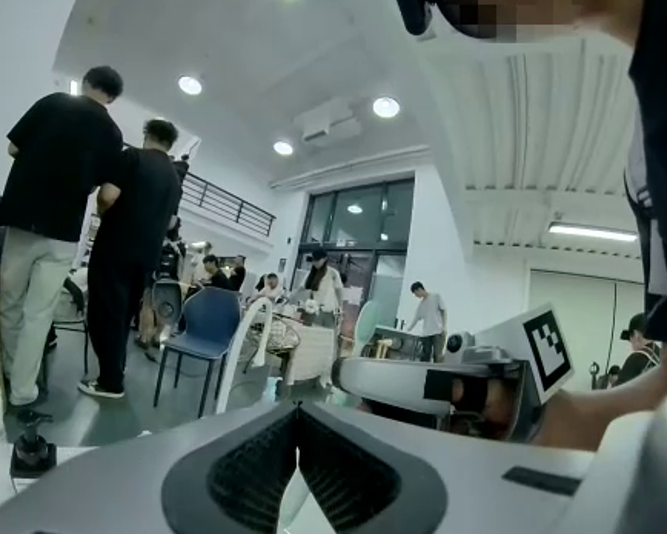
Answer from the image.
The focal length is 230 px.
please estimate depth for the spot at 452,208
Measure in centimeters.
Close to 278.2 centimeters.

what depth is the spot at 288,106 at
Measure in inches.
The spot at 288,106 sits about 198.2 inches away.

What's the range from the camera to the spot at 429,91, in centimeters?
The spot at 429,91 sits about 134.6 centimeters away.

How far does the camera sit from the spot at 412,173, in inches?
212.6 inches, roughly.

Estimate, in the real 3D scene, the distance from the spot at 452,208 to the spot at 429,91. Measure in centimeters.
~170.6 centimeters

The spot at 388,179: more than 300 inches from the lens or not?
no

